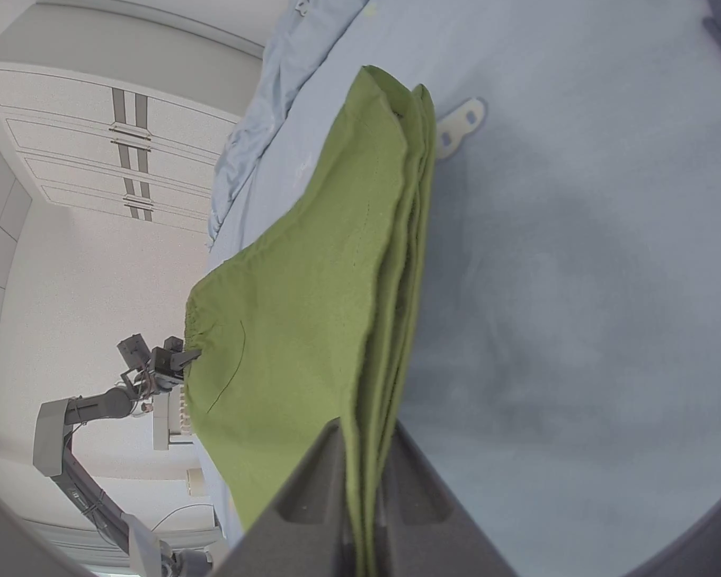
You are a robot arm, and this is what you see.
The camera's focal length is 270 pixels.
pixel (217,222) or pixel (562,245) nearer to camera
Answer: Looking at pixel (217,222) and pixel (562,245), the camera sits closer to pixel (562,245).
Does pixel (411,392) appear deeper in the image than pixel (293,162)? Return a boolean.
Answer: false
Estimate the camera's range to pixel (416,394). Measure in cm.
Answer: The distance from the camera to pixel (416,394) is 14 centimeters.
